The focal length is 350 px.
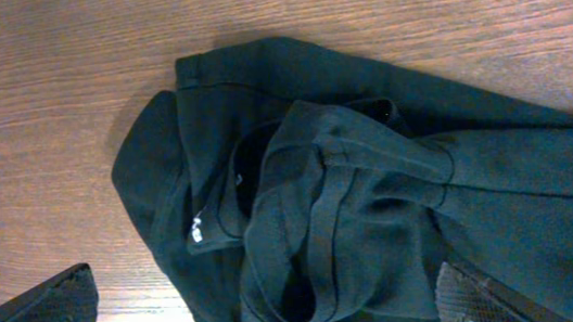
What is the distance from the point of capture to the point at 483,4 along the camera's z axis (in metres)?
0.226

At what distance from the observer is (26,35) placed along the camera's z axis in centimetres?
28.6

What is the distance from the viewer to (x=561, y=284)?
0.213 m

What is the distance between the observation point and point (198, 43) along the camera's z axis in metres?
0.260

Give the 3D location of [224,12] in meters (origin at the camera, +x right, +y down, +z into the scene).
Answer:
(-0.046, -0.109, 0.255)

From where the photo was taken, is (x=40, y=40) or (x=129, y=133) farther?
(x=40, y=40)

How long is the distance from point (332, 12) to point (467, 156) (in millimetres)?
128

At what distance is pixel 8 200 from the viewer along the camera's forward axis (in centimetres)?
29.4

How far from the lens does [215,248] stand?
225mm

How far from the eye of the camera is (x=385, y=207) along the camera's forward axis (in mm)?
216

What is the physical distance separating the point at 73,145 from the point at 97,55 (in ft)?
0.251

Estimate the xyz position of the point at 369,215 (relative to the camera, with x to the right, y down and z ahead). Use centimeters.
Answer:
(4.9, 3.2, 21.4)

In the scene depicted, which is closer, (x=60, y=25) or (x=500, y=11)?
(x=500, y=11)

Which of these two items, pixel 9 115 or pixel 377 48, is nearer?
pixel 377 48

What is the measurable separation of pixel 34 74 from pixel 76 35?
5.2 centimetres

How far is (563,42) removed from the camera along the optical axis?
21.9cm

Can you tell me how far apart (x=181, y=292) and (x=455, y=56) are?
23.6 cm

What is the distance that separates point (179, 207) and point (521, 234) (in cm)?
21.0

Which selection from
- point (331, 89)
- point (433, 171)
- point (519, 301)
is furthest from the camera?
point (331, 89)

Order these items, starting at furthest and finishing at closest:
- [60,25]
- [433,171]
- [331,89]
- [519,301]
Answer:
[60,25] > [331,89] > [433,171] > [519,301]

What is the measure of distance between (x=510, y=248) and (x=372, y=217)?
0.085 metres

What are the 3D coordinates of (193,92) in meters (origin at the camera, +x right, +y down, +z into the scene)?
(-0.061, -0.045, 0.229)

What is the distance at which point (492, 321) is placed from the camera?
7.5cm
